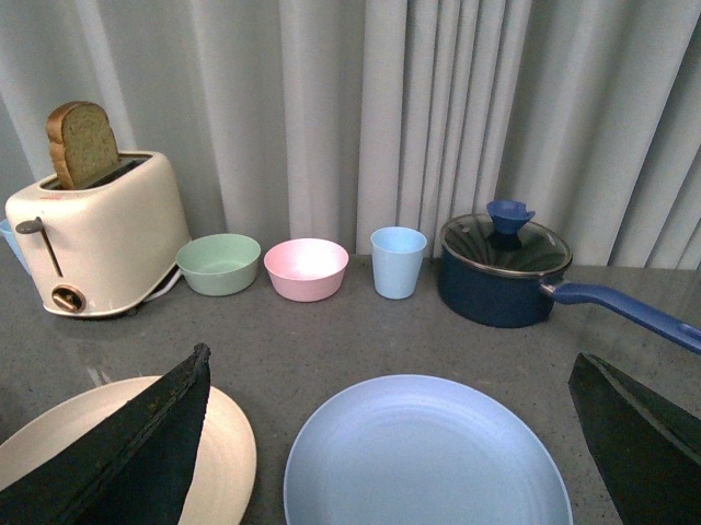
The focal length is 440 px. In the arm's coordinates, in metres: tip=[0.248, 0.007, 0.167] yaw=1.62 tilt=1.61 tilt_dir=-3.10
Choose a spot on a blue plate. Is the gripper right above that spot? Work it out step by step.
Blue plate: pixel (427, 457)
Spot straight below the gripper: below the picture
Offset right in the picture ≈ 0.055 m
Offset up in the picture ≈ 0.185 m
Picture right, in the arm's axes = (cos(yaw), sin(yaw)) = (cos(1.62), sin(1.62)) = (-0.049, 0.999)
Picture up, in the arm's axes = (-sin(yaw), cos(yaw)) = (-0.999, -0.049)
Move = offset right × picture right + offset up × picture up = 0.055 × (-0.049, 0.999) + 0.185 × (-0.999, -0.049) = (-0.188, 0.046) m
New position = tip + move = (0.248, 0.007) + (-0.188, 0.046) = (0.060, 0.053) m
Length of the move = √((-0.188)² + 0.046²) = 0.194 m
Lined up (within 0.02 m)? 0.194 ≥ 0.02, so no
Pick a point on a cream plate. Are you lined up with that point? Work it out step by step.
Cream plate: pixel (225, 451)
Spot straight below the gripper: below the picture
Offset right in the picture ≈ -0.121 m
Offset up in the picture ≈ 0.178 m
Picture right, in the arm's axes = (cos(yaw), sin(yaw)) = (cos(1.62), sin(1.62)) = (-0.049, 0.999)
Picture up, in the arm's axes = (-sin(yaw), cos(yaw)) = (-0.999, -0.049)
Move = offset right × picture right + offset up × picture up = -0.121 × (-0.049, 0.999) + 0.178 × (-0.999, -0.049) = (-0.172, -0.130) m
New position = tip + move = (0.248, 0.007) + (-0.172, -0.130) = (0.076, -0.123) m
Length of the move = √((-0.172)² + (-0.130)²) = 0.216 m
Lined up (within 0.02 m)? 0.216 ≥ 0.02, so no
